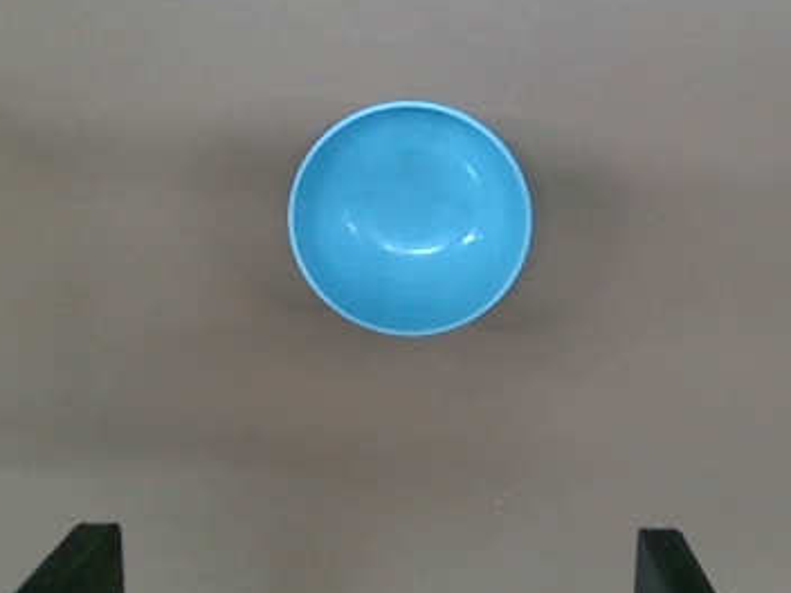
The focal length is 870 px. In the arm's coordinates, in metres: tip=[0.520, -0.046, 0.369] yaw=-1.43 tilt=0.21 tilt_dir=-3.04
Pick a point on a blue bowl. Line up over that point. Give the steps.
Blue bowl: pixel (410, 219)
Where the gripper would land: (424, 142)
Gap right in the picture: about -0.010 m
Gap up in the picture: about -0.047 m
Picture right, in the arm's axes = (cos(yaw), sin(yaw)) = (cos(-1.43), sin(-1.43)) = (0.140, -0.990)
Picture up, in the arm's axes = (-sin(yaw), cos(yaw)) = (0.990, 0.140)
Move = gap right * picture right + gap up * picture up = -0.010 * (0.140, -0.990) + (-0.047) * (0.990, 0.140) = (-0.048, 0.003) m
Goal = tip + move = (0.520, -0.046) + (-0.048, 0.003) = (0.472, -0.043) m
Length of the move = sqrt((-0.048)^2 + 0.003^2) = 0.048 m
Already lined up (within 0.02 m)? 0.048 >= 0.02, so no
